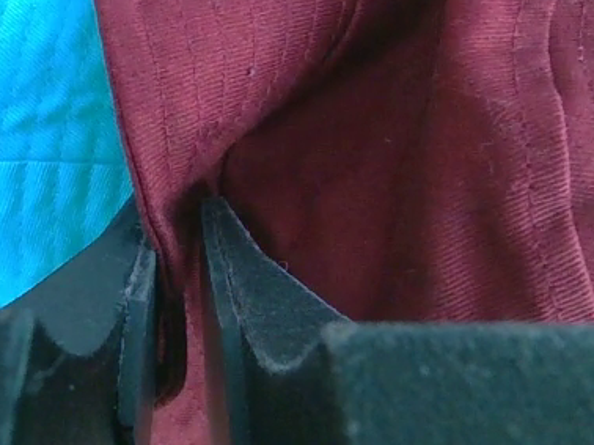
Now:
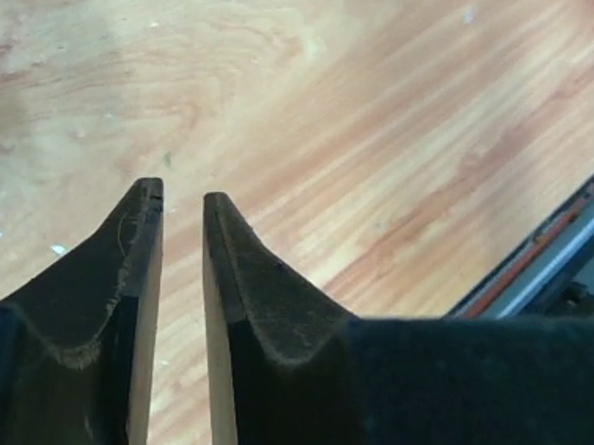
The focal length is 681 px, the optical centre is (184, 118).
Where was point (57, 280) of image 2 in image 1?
on the gripper
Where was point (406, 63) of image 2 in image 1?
hidden
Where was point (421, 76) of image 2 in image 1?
hidden
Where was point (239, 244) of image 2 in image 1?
on the gripper
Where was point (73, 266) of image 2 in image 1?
on the gripper
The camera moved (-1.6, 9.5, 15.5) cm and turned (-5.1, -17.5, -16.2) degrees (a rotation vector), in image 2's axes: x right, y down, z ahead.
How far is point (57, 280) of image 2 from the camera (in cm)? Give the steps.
Match in image 1: it moves with the camera, so can't triangulate
Depth: about 9.1 cm
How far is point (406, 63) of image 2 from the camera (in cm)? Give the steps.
Match in image 1: hidden, so can't triangulate
Depth: about 28.2 cm
